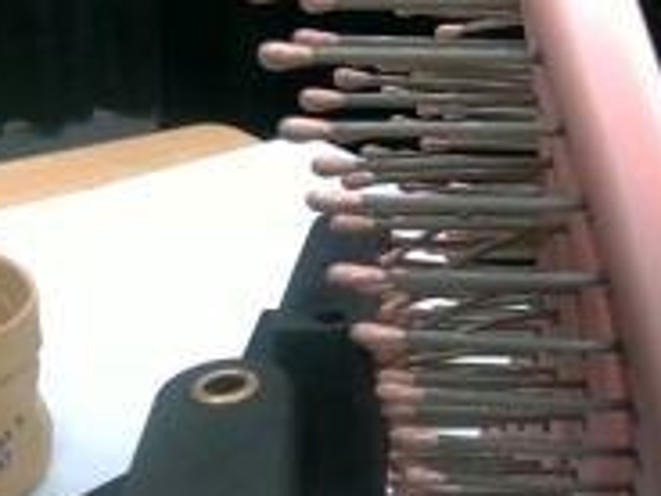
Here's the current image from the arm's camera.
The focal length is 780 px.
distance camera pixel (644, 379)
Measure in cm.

6.8 centimetres

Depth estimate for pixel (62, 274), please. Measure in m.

0.432 metres

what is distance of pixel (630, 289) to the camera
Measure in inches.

2.7 inches

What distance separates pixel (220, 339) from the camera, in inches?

15.6 inches

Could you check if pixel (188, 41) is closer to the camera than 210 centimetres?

Yes

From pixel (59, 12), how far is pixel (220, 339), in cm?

205.2 centimetres

